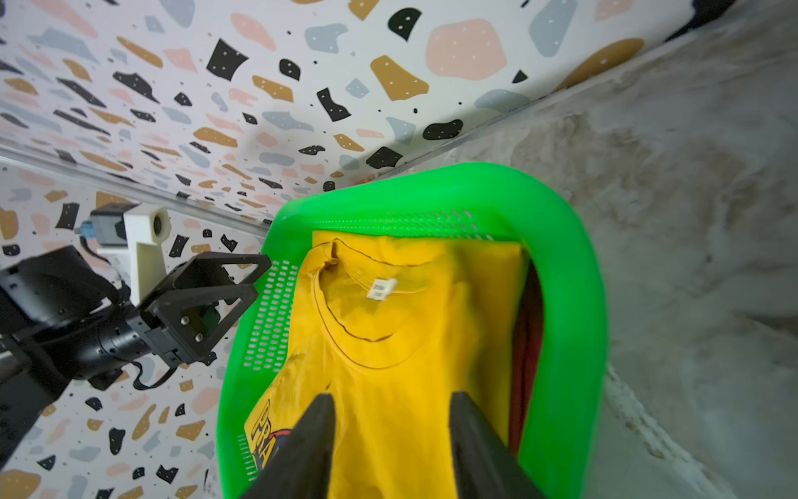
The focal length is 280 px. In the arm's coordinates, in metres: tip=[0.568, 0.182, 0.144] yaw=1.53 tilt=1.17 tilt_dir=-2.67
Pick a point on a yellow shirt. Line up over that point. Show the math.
Yellow shirt: pixel (389, 354)
Where the gripper would land: (505, 406)
Error right in the picture ≈ -0.074 m
Error up in the picture ≈ 0.029 m
Picture right, in the arm's axes = (cos(yaw), sin(yaw)) = (cos(1.53), sin(1.53)) = (0.041, 0.999)
Picture up, in the arm's axes = (-sin(yaw), cos(yaw)) = (-0.999, 0.041)
Move = error right · picture right + error up · picture up = -0.074 · (0.041, 0.999) + 0.029 · (-0.999, 0.041) = (-0.032, -0.073) m
Target = tip + move = (0.568, 0.182) + (-0.032, -0.073) = (0.536, 0.109) m
Distance to move = √((-0.032)² + (-0.073)²) = 0.080 m
Lined up before moving (within 0.02 m)? 0.080 ≥ 0.02, so no
